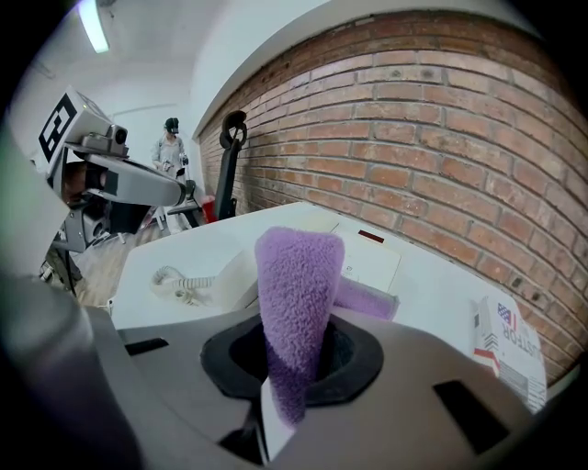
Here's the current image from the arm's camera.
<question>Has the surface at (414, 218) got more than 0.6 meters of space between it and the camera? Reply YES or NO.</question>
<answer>NO</answer>
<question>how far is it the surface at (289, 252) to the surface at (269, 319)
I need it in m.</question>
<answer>~0.034 meters</answer>
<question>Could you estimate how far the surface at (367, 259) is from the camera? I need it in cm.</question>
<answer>~15.9 centimeters</answer>
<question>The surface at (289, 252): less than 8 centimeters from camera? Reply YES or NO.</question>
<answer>YES</answer>
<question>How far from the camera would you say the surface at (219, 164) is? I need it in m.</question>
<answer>~1.315 meters</answer>
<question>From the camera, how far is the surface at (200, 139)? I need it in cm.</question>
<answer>~181.6 centimeters</answer>
